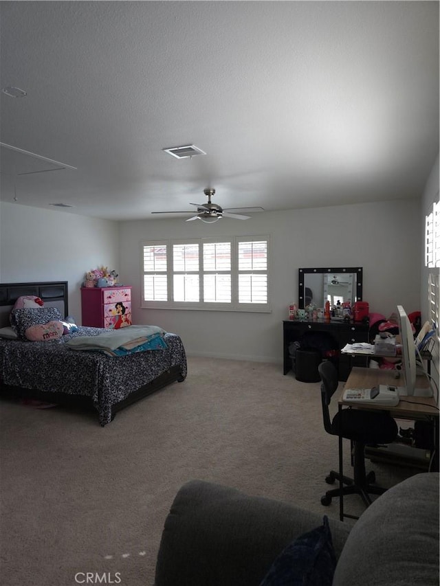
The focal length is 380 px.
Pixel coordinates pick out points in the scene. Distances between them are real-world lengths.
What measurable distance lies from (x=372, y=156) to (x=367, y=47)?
172 centimetres

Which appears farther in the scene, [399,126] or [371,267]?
[371,267]

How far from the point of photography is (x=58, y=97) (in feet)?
7.03

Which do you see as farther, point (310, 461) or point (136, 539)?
point (310, 461)

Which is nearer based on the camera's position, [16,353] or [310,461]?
[310,461]

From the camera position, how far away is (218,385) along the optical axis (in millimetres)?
5059

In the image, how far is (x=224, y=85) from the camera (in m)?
1.98

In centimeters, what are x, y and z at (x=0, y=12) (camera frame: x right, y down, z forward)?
(-83, -106, 143)

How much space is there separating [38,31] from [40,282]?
15.1ft

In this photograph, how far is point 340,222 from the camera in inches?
223

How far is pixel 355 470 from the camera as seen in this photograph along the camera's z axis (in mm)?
2594

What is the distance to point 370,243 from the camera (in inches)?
216

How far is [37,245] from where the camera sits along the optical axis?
559 cm

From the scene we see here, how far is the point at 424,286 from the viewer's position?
168 inches

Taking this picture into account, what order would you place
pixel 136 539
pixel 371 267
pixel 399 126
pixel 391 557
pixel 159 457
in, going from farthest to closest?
pixel 371 267, pixel 159 457, pixel 399 126, pixel 136 539, pixel 391 557

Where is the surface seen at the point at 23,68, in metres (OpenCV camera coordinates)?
(-0.95, -1.08, 1.82)

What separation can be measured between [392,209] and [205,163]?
127 inches

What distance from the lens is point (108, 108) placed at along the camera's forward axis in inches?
89.4

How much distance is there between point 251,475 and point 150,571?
3.49 ft

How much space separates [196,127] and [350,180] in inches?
86.5

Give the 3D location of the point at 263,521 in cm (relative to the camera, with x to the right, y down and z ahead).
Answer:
(14, 73, 121)

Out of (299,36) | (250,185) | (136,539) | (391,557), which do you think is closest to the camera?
(391,557)

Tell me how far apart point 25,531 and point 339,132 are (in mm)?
3243
